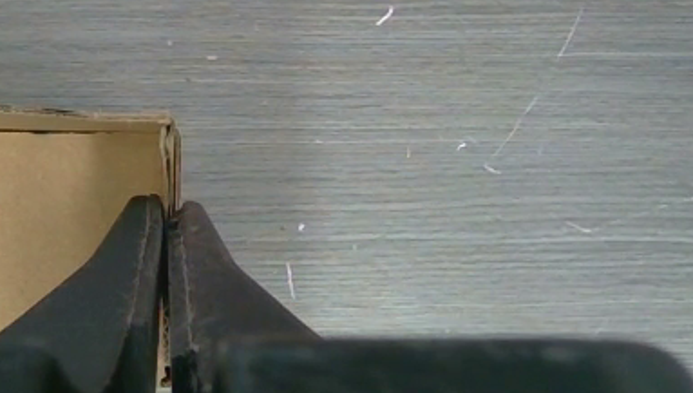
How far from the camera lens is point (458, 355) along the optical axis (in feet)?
0.119

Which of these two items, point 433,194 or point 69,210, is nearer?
point 69,210

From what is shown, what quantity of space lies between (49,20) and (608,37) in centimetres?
27.6

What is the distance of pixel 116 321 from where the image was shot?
8.6 centimetres

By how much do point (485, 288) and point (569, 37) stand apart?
0.132 meters

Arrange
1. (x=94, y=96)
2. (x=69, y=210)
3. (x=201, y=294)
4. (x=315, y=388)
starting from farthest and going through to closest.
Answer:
(x=94, y=96) > (x=69, y=210) > (x=201, y=294) > (x=315, y=388)

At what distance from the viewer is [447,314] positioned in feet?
1.259

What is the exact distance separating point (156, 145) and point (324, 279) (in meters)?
0.205

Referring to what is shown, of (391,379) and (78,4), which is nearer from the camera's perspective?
(391,379)

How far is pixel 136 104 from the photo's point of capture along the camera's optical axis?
0.361 meters

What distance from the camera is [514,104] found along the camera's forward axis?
1.319 ft

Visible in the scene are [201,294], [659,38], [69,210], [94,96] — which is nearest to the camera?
[201,294]

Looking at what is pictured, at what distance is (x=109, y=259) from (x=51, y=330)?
25 mm

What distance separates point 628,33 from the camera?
41.9cm

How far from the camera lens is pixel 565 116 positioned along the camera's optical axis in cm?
40.7

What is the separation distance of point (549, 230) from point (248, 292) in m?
0.318

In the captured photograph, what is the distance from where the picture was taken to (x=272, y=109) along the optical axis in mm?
375

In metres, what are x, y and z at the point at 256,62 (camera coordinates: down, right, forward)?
(-0.065, -0.044, 0.375)

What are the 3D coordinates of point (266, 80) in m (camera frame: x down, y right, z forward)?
(-0.056, -0.039, 0.376)

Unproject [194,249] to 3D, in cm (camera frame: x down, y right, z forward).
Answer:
(0.8, -2.2, 11.4)

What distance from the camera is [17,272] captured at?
0.174 meters

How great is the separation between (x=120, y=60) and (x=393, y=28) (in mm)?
135
